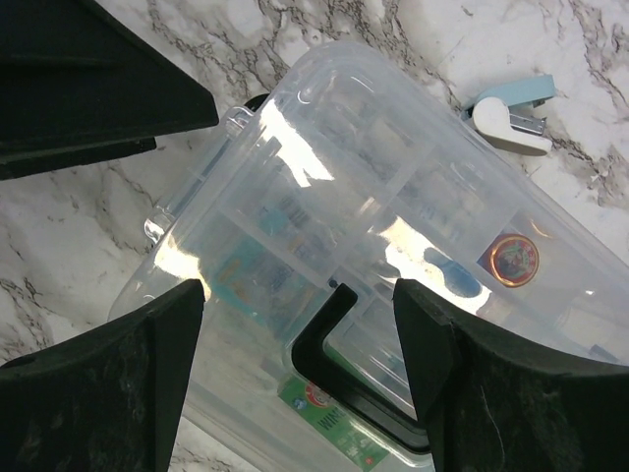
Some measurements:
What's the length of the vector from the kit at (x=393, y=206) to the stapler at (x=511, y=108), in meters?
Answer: 0.18 meters
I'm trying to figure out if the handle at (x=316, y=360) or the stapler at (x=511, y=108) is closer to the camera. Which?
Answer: the handle
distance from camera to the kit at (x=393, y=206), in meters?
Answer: 0.16 meters
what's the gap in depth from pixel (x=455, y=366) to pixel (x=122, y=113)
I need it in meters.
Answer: 0.04 meters
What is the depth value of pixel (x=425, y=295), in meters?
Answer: 0.12 meters
